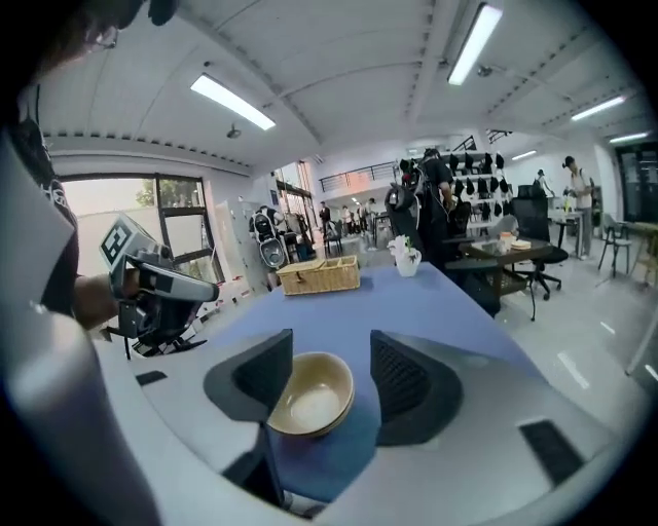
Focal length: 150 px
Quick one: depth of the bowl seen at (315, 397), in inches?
approx. 7.1in
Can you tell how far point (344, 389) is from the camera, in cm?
approx. 16.7cm
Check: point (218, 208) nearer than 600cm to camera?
yes
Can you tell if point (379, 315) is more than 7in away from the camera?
yes
